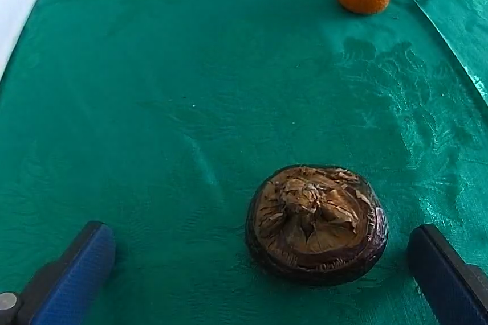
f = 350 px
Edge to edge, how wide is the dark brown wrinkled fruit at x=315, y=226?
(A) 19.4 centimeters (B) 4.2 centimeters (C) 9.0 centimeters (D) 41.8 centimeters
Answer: (B)
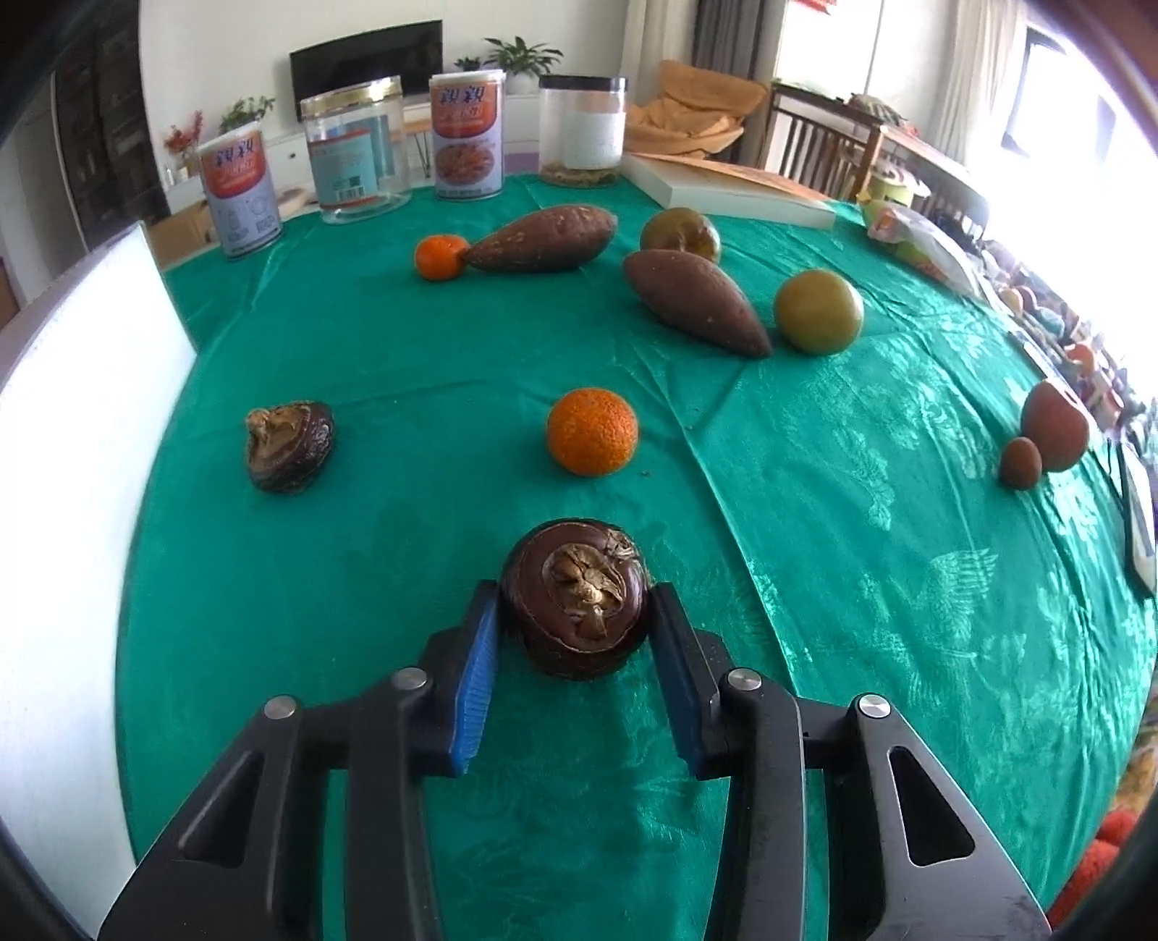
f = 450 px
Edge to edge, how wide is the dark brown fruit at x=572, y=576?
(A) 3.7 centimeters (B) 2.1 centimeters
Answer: (A)
